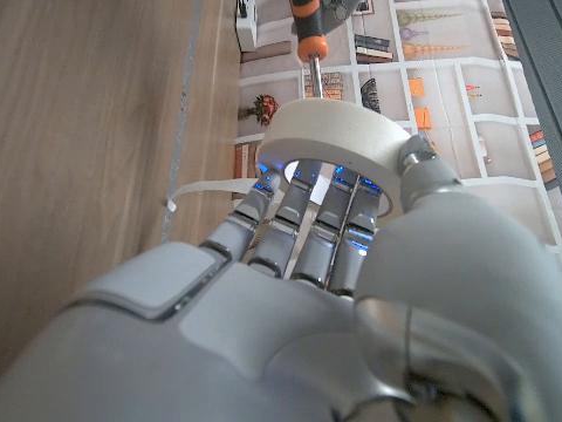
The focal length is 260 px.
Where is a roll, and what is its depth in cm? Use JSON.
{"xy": [335, 129], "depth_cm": 12.2}
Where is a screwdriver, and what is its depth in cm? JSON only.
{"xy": [314, 42], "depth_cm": 25.6}
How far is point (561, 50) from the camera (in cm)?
137.1
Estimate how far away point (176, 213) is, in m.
0.370
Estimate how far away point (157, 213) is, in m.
0.323
